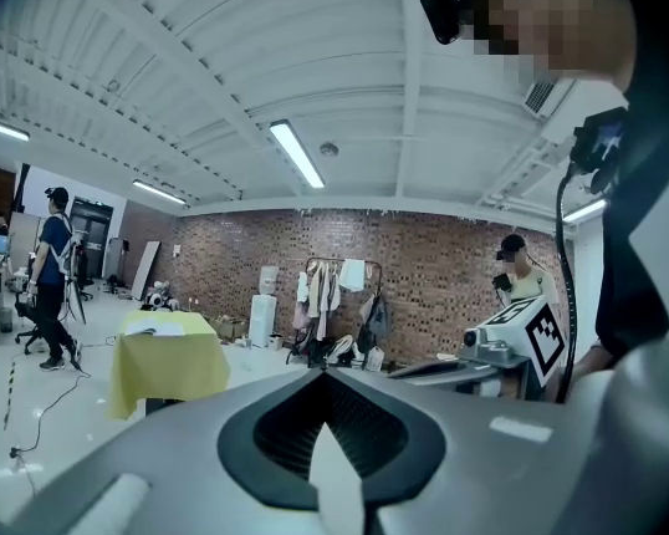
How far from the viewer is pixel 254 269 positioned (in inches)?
130.93

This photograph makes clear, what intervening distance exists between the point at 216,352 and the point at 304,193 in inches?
118.23

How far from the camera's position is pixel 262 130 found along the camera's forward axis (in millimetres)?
1962

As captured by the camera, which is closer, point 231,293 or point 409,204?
point 409,204

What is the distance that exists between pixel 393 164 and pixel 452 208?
1162mm

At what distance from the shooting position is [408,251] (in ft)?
9.150

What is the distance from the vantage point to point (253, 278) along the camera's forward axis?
3.302 metres

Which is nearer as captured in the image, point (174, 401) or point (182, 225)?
point (174, 401)

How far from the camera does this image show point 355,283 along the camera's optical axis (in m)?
2.449

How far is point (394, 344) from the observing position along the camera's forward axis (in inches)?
104.18

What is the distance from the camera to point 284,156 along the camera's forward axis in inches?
99.80

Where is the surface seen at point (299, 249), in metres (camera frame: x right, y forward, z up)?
(-0.604, 3.185, 0.315)

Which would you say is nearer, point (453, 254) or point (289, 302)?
point (453, 254)

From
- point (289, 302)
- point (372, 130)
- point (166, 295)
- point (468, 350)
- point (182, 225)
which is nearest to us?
point (468, 350)

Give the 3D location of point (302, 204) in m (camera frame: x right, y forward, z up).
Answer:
(-0.558, 3.283, 1.139)

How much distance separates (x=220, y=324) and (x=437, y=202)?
4.040 meters

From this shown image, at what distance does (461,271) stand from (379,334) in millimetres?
1579

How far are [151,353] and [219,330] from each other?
87.49 inches

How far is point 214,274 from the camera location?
138.99 inches

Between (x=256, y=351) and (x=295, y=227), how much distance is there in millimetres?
2191

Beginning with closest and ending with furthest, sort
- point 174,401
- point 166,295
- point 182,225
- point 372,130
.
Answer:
point 174,401 < point 372,130 < point 166,295 < point 182,225

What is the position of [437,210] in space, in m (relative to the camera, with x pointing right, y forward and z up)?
(1.617, 2.764, 0.897)

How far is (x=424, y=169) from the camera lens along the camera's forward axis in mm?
2415
